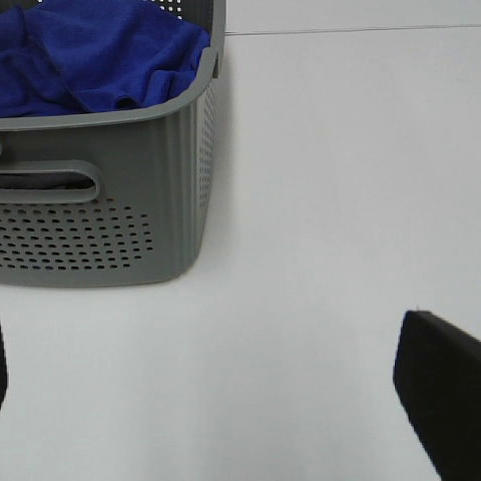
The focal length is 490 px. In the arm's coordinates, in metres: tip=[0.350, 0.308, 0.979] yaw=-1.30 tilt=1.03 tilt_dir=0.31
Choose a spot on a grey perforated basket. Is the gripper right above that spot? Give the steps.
Grey perforated basket: at (72, 215)
Spot straight below the gripper: below the image
Error right in the image ≈ -0.091 m
Error up in the image ≈ 0.160 m
Image right, in the arm's axes = (cos(yaw), sin(yaw)) = (cos(-1.30), sin(-1.30)) = (0.267, -0.964)
Image up, in the arm's axes = (-sin(yaw), cos(yaw)) = (0.964, 0.267)
Move = error right × image right + error up × image up = -0.091 × (0.267, -0.964) + 0.160 × (0.964, 0.267) = (0.130, 0.130) m
Goal = tip + move = (0.350, 0.308) + (0.130, 0.130) = (0.480, 0.438) m
Distance to move = √(0.130² + 0.130²) = 0.184 m
Lined up (within 0.02 m)? 0.184 ≥ 0.02, so no
